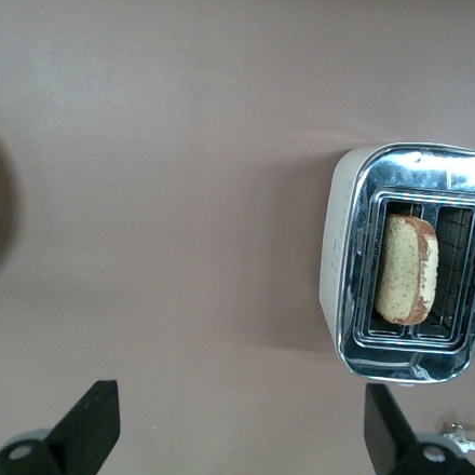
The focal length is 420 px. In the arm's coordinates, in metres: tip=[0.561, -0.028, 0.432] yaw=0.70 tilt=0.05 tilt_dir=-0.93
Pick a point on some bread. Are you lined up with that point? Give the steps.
Bread: at (406, 281)
Spot straight below the gripper: (264, 230)
Gap right in the image ≈ 0.138 m
Gap up in the image ≈ -0.021 m
Image right, in the arm's axes = (cos(yaw), sin(yaw)) = (cos(0.70), sin(0.70)) = (0.765, 0.644)
Image up, in the arm's axes = (-sin(yaw), cos(yaw)) = (-0.644, 0.765)
Move = gap right × image right + gap up × image up = 0.138 × (0.765, 0.644) + (-0.021) × (-0.644, 0.765) = (0.119, 0.073) m
New position = tip + move = (0.561, -0.028) + (0.119, 0.073) = (0.680, 0.045) m
Length of the move = √(0.119² + 0.073²) = 0.140 m
Lined up (within 0.02 m)? 0.140 ≥ 0.02, so no
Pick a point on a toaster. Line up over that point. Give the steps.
Toaster: at (445, 185)
Spot straight below the gripper: (264, 230)
Gap right in the image ≈ 0.179 m
Gap up in the image ≈ 0.069 m
Image right, in the arm's axes = (cos(yaw), sin(yaw)) = (cos(0.70), sin(0.70)) = (0.765, 0.644)
Image up, in the arm's axes = (-sin(yaw), cos(yaw)) = (-0.644, 0.765)
Move = gap right × image right + gap up × image up = 0.179 × (0.765, 0.644) + 0.069 × (-0.644, 0.765) = (0.092, 0.168) m
New position = tip + move = (0.561, -0.028) + (0.092, 0.168) = (0.653, 0.140) m
Length of the move = √(0.092² + 0.168²) = 0.192 m
Lined up before moving (within 0.02 m)? 0.192 ≥ 0.02, so no
